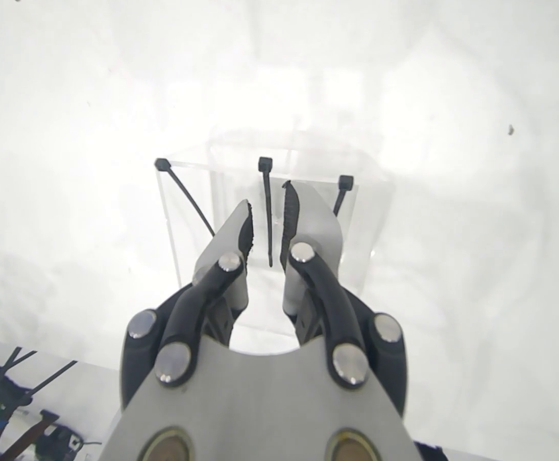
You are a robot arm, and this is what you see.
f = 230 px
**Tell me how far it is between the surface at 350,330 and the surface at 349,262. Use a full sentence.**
distance from the surface at 350,330 to the surface at 349,262 is roughly 8.5 centimeters

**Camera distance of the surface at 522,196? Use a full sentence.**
In this image, the depth of the surface at 522,196 is roughly 10.6 centimeters.

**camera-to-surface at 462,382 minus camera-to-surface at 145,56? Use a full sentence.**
From the viewpoint, the surface at 462,382 is farther than the surface at 145,56 by approximately 9.0 centimeters.

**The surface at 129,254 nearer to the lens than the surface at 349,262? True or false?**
false

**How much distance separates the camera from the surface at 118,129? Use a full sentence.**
The picture puts the surface at 118,129 at a depth of 12.5 centimeters.

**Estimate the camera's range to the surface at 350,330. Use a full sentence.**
The surface at 350,330 is at a depth of 6.8 centimeters.

